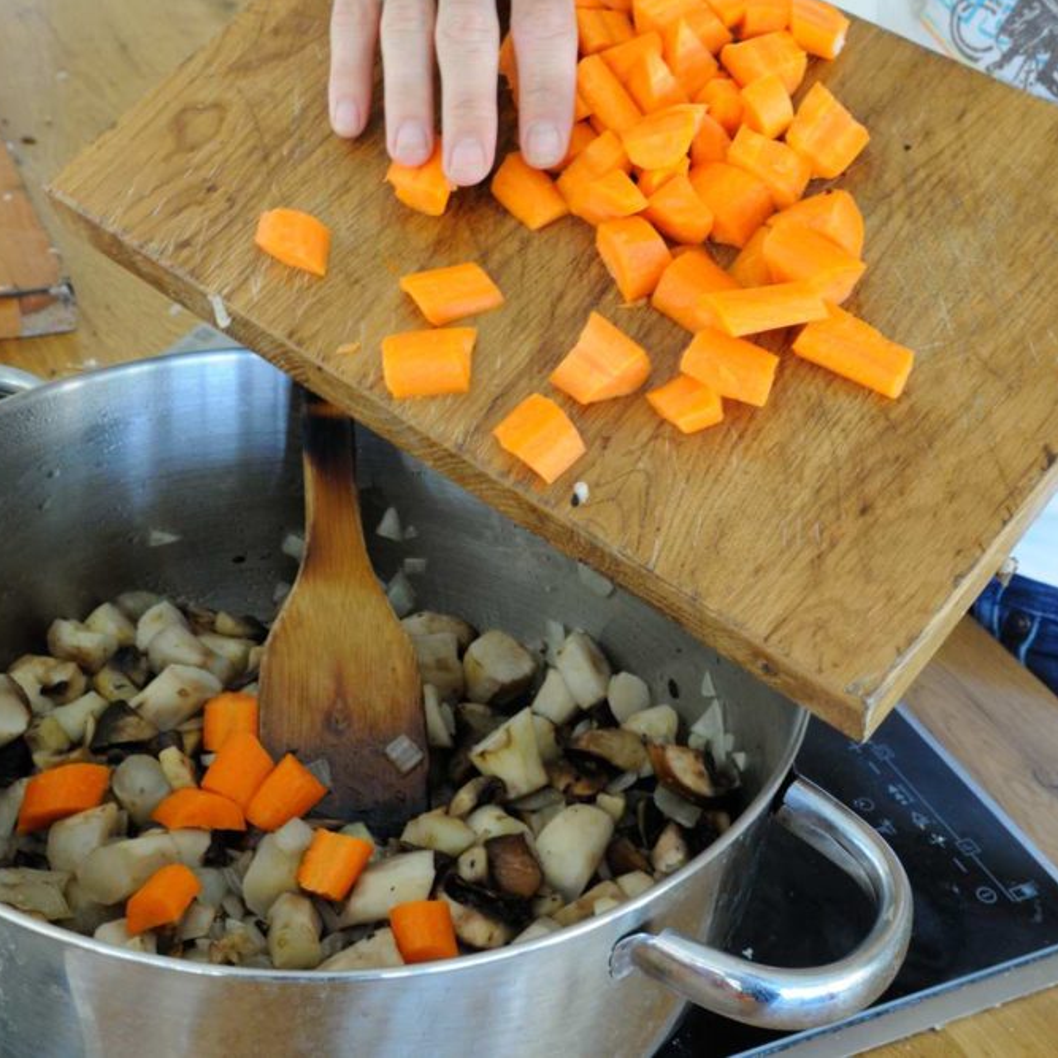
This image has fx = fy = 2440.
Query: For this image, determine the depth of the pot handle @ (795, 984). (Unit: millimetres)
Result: 690
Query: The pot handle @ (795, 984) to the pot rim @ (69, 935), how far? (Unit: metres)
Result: 0.20
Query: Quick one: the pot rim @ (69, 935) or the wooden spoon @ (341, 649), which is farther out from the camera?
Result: wooden spoon
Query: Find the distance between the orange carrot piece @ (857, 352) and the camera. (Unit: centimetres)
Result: 81
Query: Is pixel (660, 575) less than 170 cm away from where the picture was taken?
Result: yes
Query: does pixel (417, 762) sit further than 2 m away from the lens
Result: no
